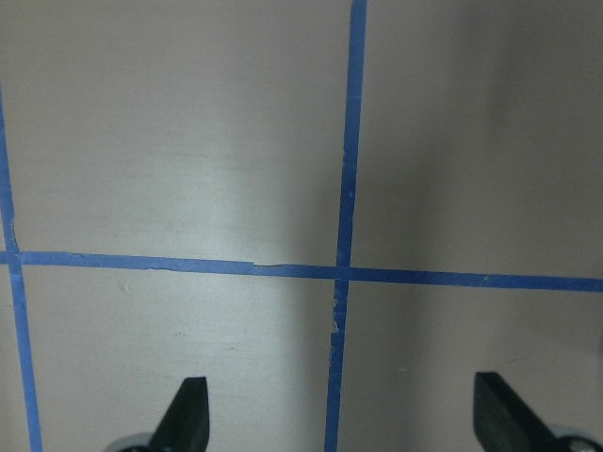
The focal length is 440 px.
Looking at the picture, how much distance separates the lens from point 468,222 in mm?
302

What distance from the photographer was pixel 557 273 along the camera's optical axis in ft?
1.010

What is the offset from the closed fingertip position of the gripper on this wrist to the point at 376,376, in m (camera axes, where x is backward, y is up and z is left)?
(-0.171, -0.055, -0.042)

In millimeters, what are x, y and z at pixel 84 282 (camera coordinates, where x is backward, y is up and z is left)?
(-322, -41, 162)

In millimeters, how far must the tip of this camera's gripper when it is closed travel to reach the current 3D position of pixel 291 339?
169

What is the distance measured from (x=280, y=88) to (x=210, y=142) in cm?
5.9

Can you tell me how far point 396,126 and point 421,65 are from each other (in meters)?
0.041

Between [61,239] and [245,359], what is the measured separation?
16.0 centimetres

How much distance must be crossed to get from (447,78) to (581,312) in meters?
0.193

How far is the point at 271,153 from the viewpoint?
0.296 m

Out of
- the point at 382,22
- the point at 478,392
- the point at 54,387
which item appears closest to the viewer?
the point at 478,392

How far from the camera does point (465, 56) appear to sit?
10.95 inches

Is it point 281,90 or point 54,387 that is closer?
point 281,90

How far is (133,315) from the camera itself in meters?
0.326

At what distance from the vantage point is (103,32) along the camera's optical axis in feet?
0.928

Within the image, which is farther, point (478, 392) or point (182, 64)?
point (182, 64)

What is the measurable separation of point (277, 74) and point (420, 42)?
0.093 m

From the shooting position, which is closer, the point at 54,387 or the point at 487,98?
the point at 487,98

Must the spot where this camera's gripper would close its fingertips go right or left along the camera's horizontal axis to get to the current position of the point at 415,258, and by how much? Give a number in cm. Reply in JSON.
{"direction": "right", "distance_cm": 6.6}

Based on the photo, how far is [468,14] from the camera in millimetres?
273

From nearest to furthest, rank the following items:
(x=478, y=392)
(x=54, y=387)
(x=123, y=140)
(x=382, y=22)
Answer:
(x=478, y=392) < (x=382, y=22) < (x=123, y=140) < (x=54, y=387)

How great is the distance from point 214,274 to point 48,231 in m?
0.123

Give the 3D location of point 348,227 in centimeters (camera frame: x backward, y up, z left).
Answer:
(-30.6, 0.0, -3.1)

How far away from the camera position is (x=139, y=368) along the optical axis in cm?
33.6

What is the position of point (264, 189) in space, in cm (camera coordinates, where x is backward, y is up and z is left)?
(-30.2, 2.6, 2.7)

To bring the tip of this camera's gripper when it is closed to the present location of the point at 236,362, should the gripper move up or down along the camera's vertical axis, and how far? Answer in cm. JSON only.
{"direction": "down", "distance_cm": 4.5}

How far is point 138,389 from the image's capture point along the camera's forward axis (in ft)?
1.115
